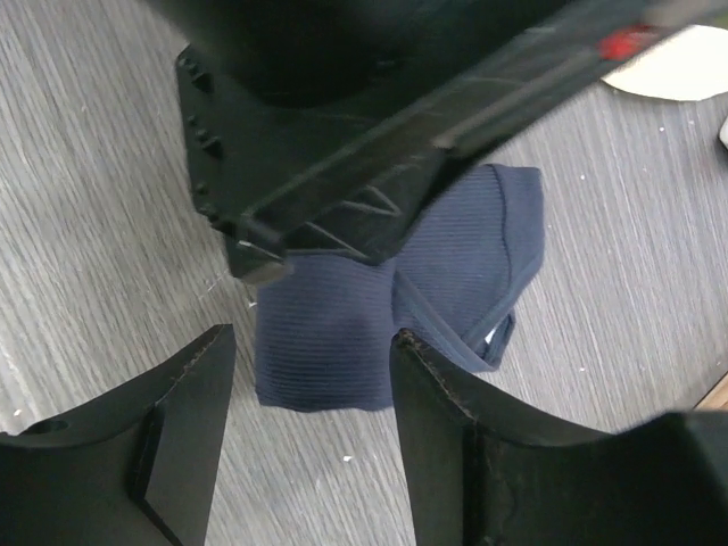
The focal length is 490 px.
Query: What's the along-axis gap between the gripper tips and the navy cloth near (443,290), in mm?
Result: I'd say 48 millimeters.
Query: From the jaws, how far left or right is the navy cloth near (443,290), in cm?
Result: Estimate: 5.6 centimeters right.
